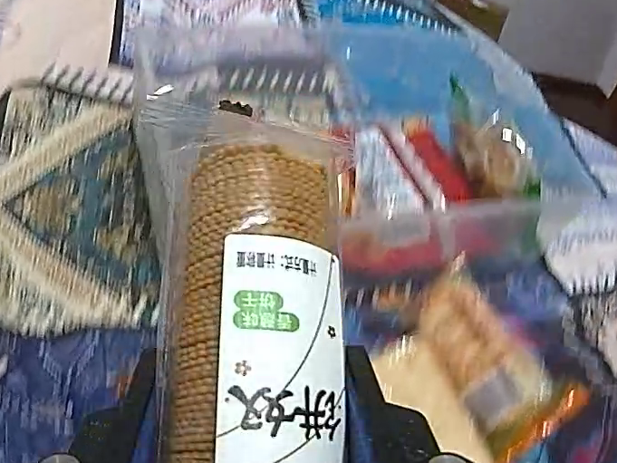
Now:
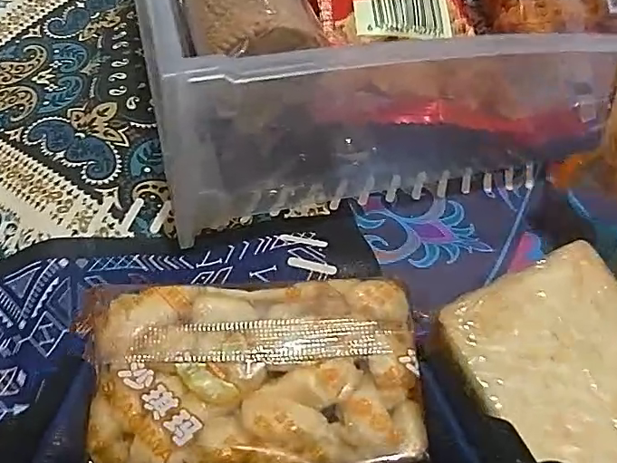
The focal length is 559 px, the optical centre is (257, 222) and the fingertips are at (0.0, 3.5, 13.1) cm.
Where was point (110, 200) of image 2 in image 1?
[126, 296]
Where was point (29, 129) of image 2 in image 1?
[66, 242]
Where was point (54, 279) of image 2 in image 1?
[89, 348]
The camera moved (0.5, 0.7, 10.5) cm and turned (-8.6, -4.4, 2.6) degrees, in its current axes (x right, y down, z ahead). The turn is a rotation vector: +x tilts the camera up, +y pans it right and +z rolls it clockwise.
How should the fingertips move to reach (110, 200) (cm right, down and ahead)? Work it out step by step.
Same point in image 1: (126, 296)
Lens distortion: small
With the camera's turn undone = (126, 296) rotated by (8.6, 4.4, -2.6) degrees = (173, 216)
Disparity in x = 173 - 110 = 63 px
Pixels from centre = 173 - 257 = -84 px
Depth = (focal length · move right - pixels from centre · move ahead) / disparity = (559 · 0.5 - (-84) · 10.5) / 63 = (279.5 - (-882)) / 63 = 1161.5 / 63 = 18.4 cm
Right of the camera ≈ -5.0 cm
Down from the camera ≈ -0.7 cm
From the fingertips = (right, down, depth) - fingertips = (-5.0, -0.7, 18.4) - (0.0, 3.5, 13.1) = (-5.0, -4.2, 5.3) cm
Would the fingertips close on that exact spot? no
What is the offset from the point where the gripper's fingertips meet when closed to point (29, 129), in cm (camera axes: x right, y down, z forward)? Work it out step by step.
Same point in image 1: (66, 242)
Lens distortion: too large to triangulate
Estimated depth ≈ 20.0 cm
Right of the camera ≈ -8.7 cm
Down from the camera ≈ -3.6 cm
From the fingertips = (right, down, depth) - fingertips = (-8.7, -3.6, 20.0) - (0.0, 3.5, 13.1) = (-8.7, -7.1, 6.9) cm
Would the fingertips close on that exact spot? no
